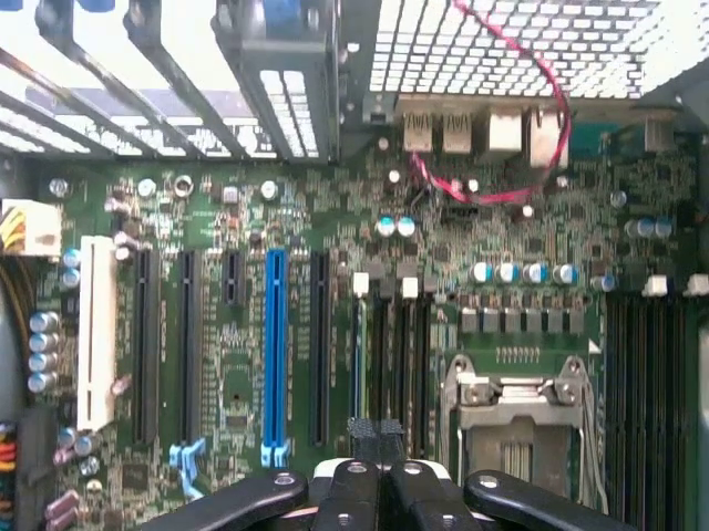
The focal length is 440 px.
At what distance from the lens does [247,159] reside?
0.208 m

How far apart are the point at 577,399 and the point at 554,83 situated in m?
0.157

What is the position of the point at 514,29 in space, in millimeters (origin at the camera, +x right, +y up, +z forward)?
(48, 72, 129)

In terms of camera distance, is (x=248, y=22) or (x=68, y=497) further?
(x=68, y=497)

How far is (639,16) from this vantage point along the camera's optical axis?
12.2 cm

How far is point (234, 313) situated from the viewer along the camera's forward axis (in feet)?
0.689

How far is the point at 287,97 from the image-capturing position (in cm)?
13.2

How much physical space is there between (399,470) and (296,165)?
153 millimetres

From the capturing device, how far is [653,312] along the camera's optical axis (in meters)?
0.212

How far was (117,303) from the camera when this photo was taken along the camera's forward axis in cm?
20.7

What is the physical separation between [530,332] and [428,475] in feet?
0.441

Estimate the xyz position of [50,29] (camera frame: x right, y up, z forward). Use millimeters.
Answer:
(-71, 57, 101)

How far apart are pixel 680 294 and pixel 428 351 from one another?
0.123m

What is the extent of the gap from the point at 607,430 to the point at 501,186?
13.1cm

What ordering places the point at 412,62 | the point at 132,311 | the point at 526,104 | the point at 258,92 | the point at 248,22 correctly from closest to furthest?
1. the point at 248,22
2. the point at 258,92
3. the point at 412,62
4. the point at 526,104
5. the point at 132,311

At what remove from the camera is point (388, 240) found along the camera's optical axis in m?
0.213

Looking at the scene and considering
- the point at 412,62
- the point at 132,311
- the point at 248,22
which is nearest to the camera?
the point at 248,22

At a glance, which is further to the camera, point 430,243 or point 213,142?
point 430,243

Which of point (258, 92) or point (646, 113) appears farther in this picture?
point (646, 113)

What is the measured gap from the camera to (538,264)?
8.12 inches

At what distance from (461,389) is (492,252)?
68 mm

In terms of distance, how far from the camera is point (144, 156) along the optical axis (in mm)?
205

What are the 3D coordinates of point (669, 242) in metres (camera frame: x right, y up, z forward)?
(0.158, 0.014, 0.216)
